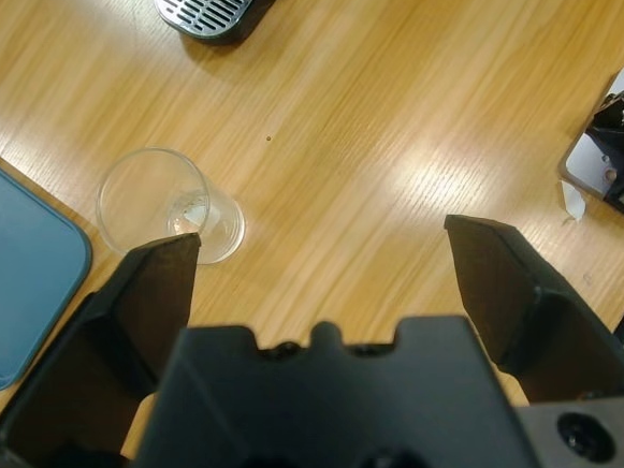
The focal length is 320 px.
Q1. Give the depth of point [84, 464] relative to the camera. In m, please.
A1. around 0.057 meters

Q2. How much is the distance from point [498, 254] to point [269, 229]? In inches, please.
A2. around 8.3 inches

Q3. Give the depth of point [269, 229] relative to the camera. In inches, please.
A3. around 11.0 inches

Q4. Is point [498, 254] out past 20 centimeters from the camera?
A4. no

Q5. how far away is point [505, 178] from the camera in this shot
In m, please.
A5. around 0.264 meters

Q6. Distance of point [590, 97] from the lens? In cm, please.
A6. around 26.6 centimeters

